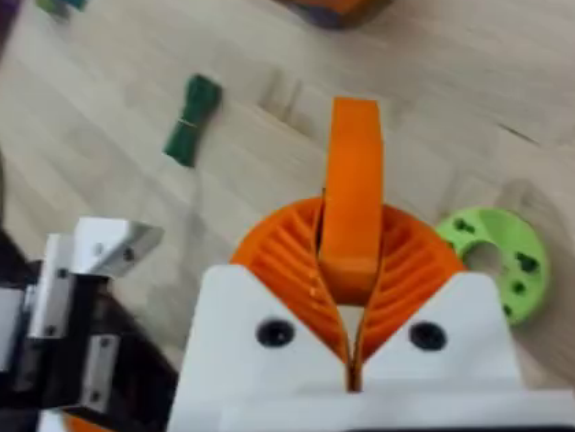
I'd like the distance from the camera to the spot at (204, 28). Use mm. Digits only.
605
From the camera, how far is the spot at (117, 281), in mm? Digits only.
611
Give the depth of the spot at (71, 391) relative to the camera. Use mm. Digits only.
346
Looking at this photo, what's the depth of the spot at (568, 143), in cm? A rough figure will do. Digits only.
36
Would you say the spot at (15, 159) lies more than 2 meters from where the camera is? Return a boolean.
False
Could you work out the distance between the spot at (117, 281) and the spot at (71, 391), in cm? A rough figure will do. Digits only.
27
